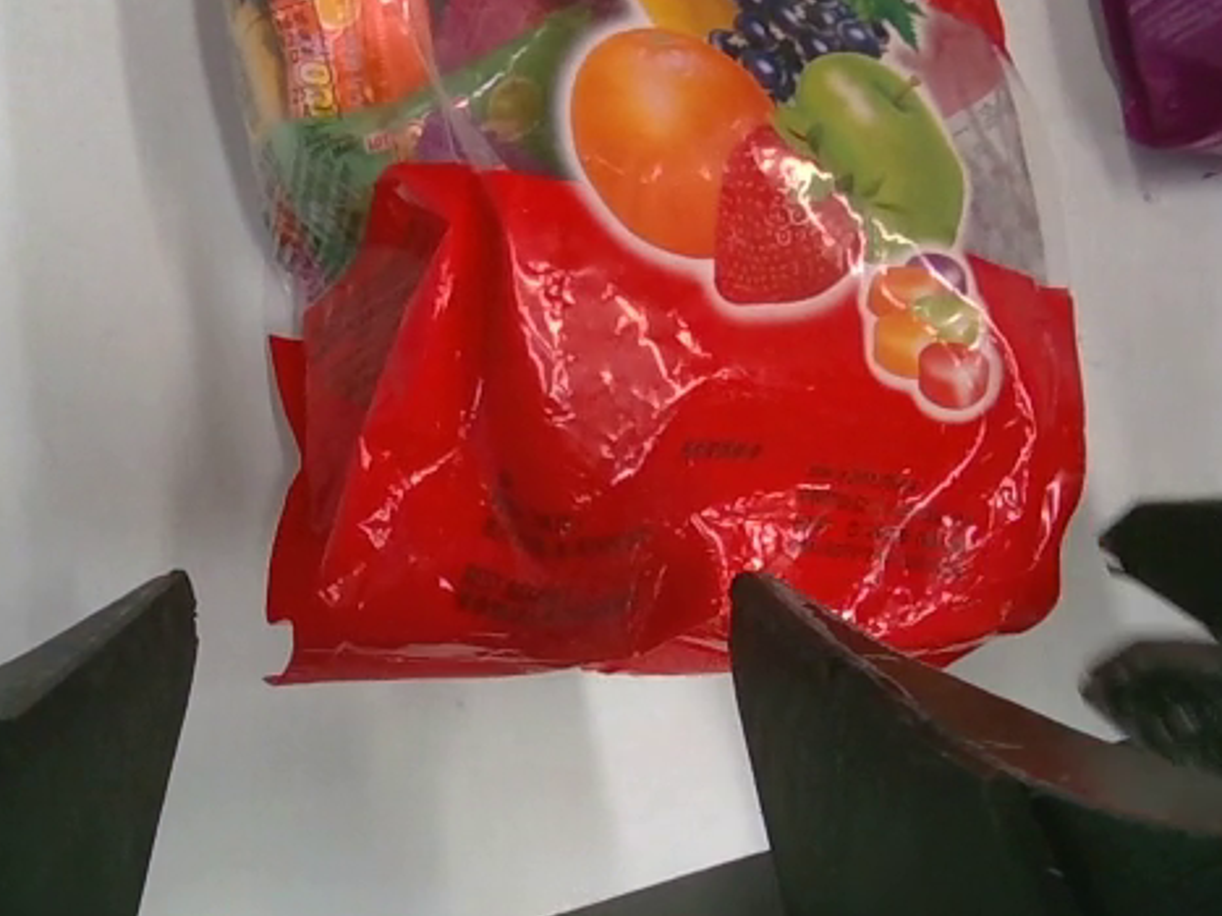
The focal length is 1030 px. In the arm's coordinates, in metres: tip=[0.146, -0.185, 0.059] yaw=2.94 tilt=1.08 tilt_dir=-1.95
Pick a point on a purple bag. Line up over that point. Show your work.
Purple bag: at (1202, 14)
Going straight down, the gripper lands at: (456, 603)
Gap right in the picture ~ 0.203 m
Gap up in the picture ~ 0.150 m
Picture right, in the arm's axes = (cos(yaw), sin(yaw)) = (cos(2.94), sin(2.94)) = (-0.980, 0.200)
Picture up, in the arm's axes = (-sin(yaw), cos(yaw)) = (-0.200, -0.980)
Move = gap right * picture right + gap up * picture up = 0.203 * (-0.980, 0.200) + 0.150 * (-0.200, -0.980) = (-0.229, -0.106) m
Target = tip + move = (0.146, -0.185) + (-0.229, -0.106) = (-0.083, -0.291) m
Distance to move = sqrt((-0.229)**2 + (-0.106)**2) = 0.252 m
Lined up before the move (within 0.02 m)? 0.252 >= 0.02, so no
